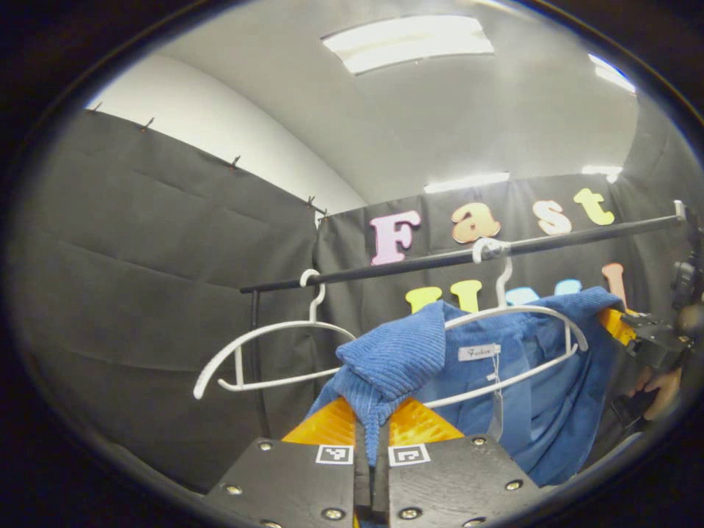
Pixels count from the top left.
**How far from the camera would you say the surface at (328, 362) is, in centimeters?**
102.3 cm

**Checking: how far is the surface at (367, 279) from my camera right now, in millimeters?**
1182 mm

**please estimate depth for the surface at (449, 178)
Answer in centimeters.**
255.4 cm

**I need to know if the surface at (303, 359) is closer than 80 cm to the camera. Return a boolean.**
false

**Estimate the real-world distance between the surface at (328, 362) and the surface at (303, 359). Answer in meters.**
0.142 m

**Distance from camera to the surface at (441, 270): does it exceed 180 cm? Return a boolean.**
false

